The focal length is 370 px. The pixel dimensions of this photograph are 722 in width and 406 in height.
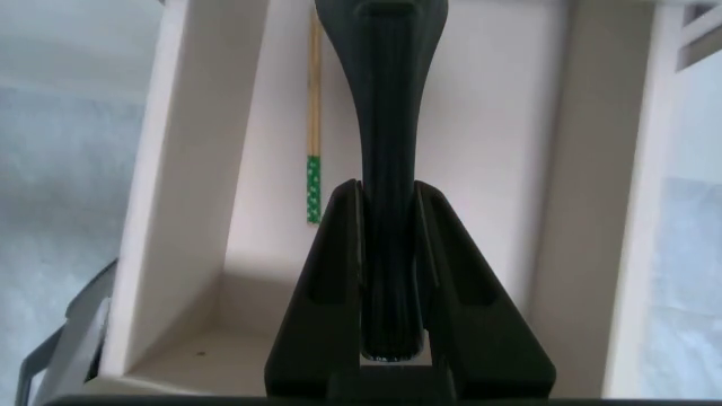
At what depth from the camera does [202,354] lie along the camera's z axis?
335 mm

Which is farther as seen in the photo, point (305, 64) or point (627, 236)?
point (305, 64)

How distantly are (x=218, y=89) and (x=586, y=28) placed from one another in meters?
0.347

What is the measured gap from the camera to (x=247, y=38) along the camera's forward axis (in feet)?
1.214

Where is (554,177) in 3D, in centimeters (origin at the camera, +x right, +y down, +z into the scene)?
(19.7, -2.6, 37.0)

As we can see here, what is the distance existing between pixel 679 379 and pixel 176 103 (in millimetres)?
1014

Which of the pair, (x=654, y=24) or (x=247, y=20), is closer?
(x=654, y=24)

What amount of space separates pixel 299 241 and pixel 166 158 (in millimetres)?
167

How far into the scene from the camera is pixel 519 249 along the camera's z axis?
0.382 meters

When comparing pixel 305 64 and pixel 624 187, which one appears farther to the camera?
pixel 305 64

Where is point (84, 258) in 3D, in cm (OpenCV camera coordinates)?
(-63.8, 12.9, 84.3)

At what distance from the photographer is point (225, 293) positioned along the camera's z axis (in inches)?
15.98

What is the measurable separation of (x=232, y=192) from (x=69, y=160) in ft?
2.377

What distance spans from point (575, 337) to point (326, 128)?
0.995 feet

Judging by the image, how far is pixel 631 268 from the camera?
248 millimetres

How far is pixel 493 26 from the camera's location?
1.271 feet

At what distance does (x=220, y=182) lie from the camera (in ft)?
1.201

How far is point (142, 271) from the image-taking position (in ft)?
0.883

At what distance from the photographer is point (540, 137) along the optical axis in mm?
384

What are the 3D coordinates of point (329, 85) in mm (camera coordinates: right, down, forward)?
(-33, -130, 404)

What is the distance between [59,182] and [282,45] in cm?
77.9
